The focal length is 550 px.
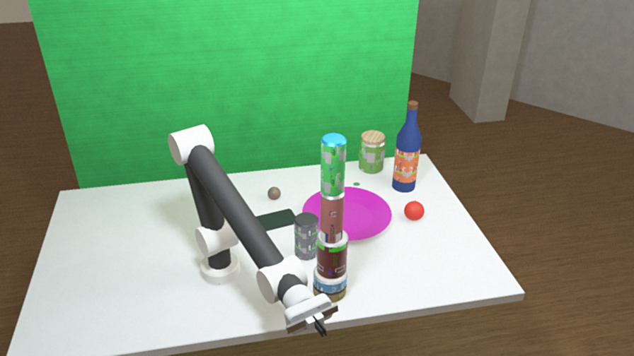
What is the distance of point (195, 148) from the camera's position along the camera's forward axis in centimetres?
128.3

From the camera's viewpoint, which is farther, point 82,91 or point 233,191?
point 82,91

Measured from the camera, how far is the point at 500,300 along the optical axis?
4.574 feet

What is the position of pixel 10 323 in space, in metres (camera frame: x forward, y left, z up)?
(2.217, 1.240, -0.592)

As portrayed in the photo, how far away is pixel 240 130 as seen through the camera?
6.718 feet

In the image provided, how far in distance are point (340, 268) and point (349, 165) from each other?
638 millimetres

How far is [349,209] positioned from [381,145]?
0.849 ft

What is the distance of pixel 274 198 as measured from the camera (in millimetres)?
1699

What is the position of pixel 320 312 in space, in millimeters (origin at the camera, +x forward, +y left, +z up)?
(1062, -8, -262)

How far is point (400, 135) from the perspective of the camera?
65.71 inches

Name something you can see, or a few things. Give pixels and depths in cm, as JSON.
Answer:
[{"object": "bottle", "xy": [407, 152], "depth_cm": 167.7}, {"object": "can", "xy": [332, 164], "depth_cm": 114.9}]

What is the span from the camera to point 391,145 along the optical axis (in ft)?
7.298

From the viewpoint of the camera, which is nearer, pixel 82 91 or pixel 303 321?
pixel 303 321

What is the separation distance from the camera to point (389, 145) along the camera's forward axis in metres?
2.220

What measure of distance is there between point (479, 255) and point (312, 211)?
19.55 inches

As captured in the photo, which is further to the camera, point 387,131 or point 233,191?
point 387,131

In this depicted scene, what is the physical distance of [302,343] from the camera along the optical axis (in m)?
2.146

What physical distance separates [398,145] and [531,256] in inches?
49.91
